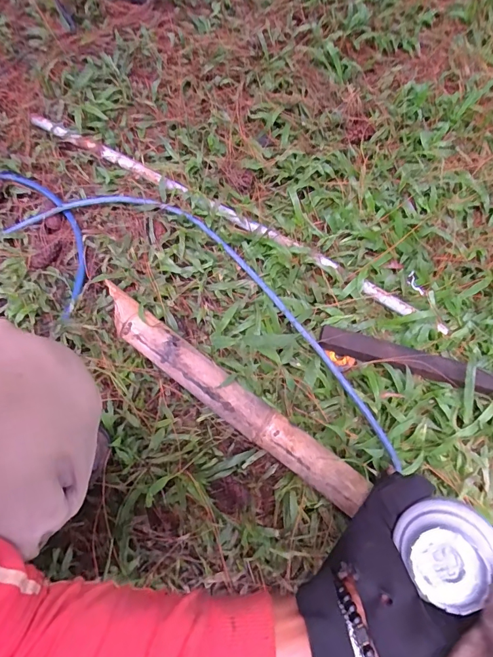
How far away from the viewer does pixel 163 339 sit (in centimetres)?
60.4

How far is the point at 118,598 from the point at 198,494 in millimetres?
312

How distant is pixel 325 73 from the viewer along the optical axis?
0.816 m

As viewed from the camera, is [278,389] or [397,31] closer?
[278,389]

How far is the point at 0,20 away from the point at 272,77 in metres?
0.647

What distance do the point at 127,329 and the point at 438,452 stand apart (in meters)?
0.487

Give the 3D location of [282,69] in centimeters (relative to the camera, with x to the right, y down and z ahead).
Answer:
(7.1, -50.7, 79.5)

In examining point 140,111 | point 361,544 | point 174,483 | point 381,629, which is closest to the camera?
point 381,629

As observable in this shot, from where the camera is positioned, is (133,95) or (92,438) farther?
(133,95)

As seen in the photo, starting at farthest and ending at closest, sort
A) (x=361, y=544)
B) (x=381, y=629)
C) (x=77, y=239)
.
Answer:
(x=77, y=239) > (x=361, y=544) > (x=381, y=629)

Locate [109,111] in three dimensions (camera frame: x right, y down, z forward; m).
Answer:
(-0.273, -0.432, 0.809)

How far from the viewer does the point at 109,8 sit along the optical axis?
89.8cm

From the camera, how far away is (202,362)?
59.8cm

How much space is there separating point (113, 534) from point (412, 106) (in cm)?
89.9

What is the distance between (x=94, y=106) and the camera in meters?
0.803

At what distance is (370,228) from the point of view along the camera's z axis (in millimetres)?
701

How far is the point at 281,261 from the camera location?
654 millimetres

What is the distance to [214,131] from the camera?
754 mm

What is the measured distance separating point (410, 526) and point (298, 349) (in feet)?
1.103

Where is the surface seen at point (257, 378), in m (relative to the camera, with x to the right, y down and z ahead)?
(0.017, 0.075, 0.606)

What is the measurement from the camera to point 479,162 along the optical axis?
2.436 ft

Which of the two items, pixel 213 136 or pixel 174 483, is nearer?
pixel 174 483

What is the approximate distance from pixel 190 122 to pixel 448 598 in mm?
798
